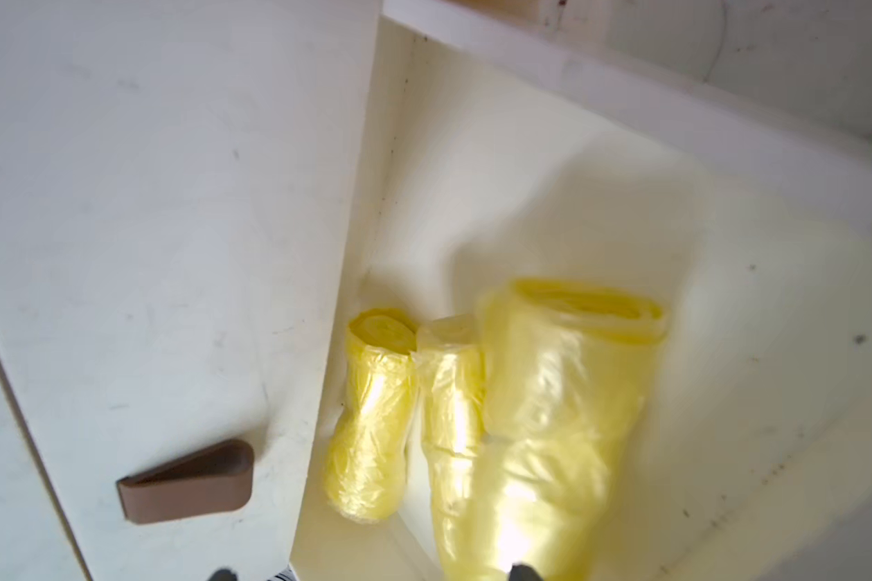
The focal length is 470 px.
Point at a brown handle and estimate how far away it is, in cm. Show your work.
Position in the image: (205, 483)
Endpoints: (179, 458), (200, 514)
Size in the image = √((200 - 179)² + (514 - 458)²) = 60 px
Actual size ≈ 1.8 cm
Distance from the camera = focal length × actual size / size in the image = 470 × 1.8 / 60 = 14.1 cm
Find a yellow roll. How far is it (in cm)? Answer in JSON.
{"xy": [449, 364], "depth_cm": 14.8}
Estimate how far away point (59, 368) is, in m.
0.100
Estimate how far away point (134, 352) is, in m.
0.108
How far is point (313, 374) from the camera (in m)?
0.151
